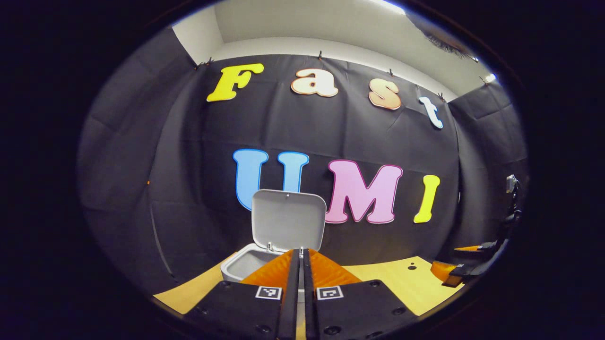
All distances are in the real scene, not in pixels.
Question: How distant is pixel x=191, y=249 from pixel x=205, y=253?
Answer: ~8.7 centimetres

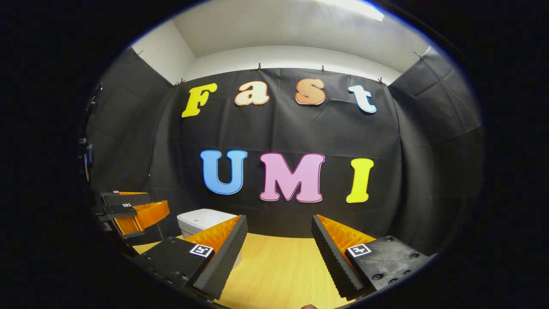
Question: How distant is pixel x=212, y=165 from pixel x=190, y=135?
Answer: ~30.3 centimetres

